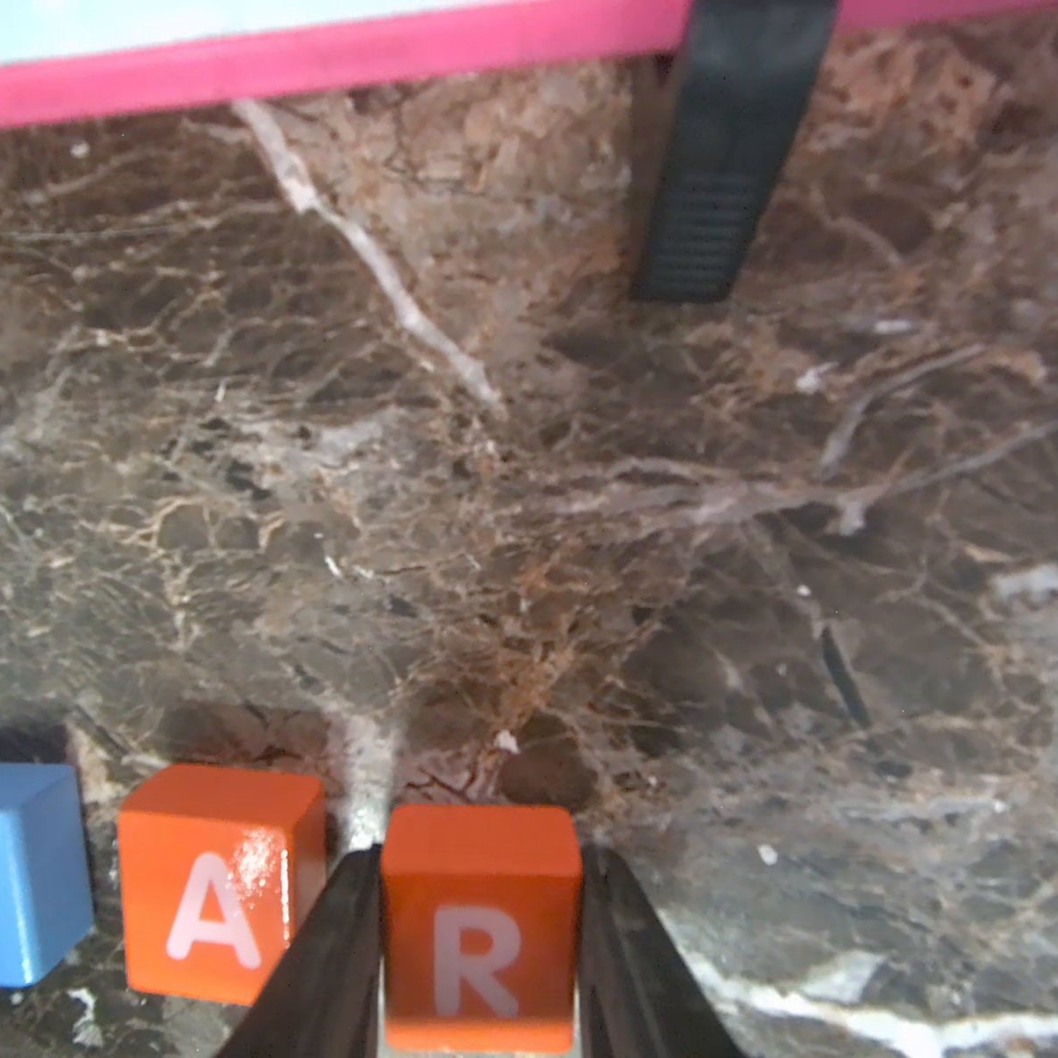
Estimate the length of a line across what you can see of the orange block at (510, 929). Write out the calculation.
True span ≈ 2.7 cm
Edges: (387, 928), (577, 930)
Span in pixels = √((577 - 387)² + (930 - 928)²) = 190 px
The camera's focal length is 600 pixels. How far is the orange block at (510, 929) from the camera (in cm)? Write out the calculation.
Depth = focal length × true span / span in pixels = 600 × 2.7 / 190 = 8.5 cm
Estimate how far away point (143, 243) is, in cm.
9.6
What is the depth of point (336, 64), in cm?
6.9
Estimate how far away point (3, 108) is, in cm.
7.3
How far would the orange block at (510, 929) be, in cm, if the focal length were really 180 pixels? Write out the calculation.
Depth = focal length × true span / span in pixels = 180 × 2.7 / 190 = 2.6 cm
